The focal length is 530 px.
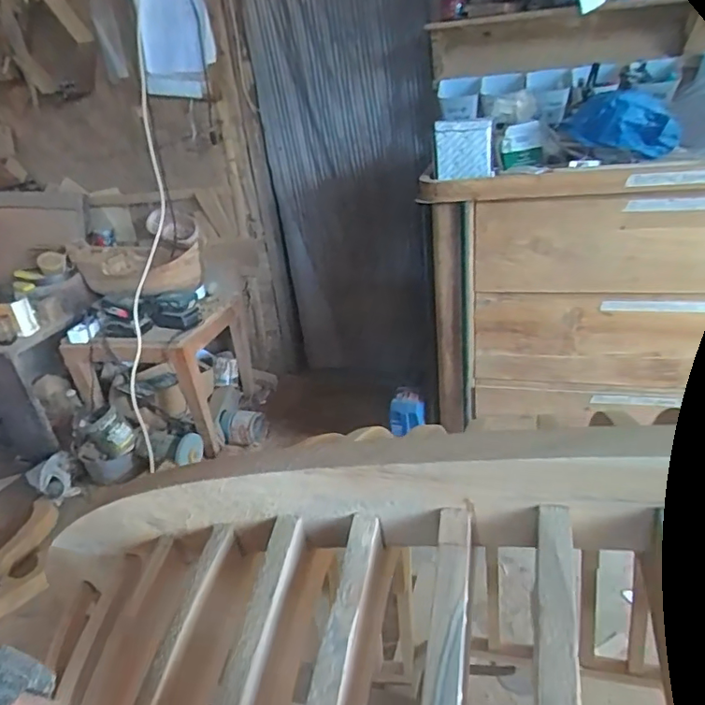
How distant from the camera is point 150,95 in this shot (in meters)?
1.647

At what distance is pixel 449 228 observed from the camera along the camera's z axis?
47.32 inches

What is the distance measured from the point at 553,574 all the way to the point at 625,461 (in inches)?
3.51

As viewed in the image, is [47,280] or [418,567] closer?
[418,567]

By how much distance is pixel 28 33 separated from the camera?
1690 millimetres

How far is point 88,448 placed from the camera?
5.211 ft

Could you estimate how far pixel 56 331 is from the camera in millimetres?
1642

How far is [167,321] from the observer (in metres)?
1.598

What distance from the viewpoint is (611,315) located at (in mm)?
1180

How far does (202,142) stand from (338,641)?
164.8 centimetres

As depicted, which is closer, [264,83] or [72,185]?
[264,83]

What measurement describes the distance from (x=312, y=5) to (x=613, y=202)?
3.443 ft

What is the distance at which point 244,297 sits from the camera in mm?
1850

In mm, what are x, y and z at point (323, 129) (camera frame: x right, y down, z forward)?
(-90, -707, 1676)

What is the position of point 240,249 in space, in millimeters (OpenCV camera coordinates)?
(-397, -367, 1877)

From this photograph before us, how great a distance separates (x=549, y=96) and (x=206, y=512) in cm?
131.2

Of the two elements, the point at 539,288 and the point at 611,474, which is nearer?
the point at 611,474

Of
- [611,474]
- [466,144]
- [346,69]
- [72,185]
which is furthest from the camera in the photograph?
[72,185]

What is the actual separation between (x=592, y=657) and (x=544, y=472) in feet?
2.318

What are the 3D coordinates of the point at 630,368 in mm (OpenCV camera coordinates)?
(644, 38, 1223)

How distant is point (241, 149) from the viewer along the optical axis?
66.51 inches

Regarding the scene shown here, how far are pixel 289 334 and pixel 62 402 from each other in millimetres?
800

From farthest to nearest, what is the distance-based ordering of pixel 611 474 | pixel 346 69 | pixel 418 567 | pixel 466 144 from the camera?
pixel 346 69 > pixel 418 567 > pixel 466 144 > pixel 611 474
